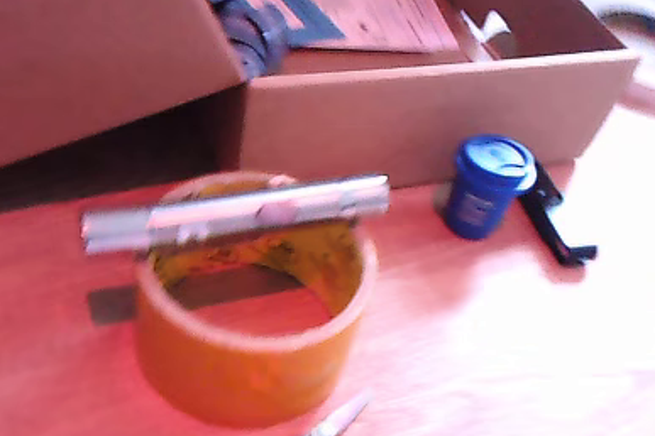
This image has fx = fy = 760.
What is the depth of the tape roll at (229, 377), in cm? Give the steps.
Actual size ≈ 8.2 cm
Edge pixels: (137, 350), (361, 312)
Apparent size = √((361 − 137)² + (350 − 312)²) = 227 px
Distance = focal length × actual size / apparent size = 760 × 8.2 / 227 = 27.5 cm
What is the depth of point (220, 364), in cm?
25.0
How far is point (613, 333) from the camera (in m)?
0.348
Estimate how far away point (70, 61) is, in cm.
27.1
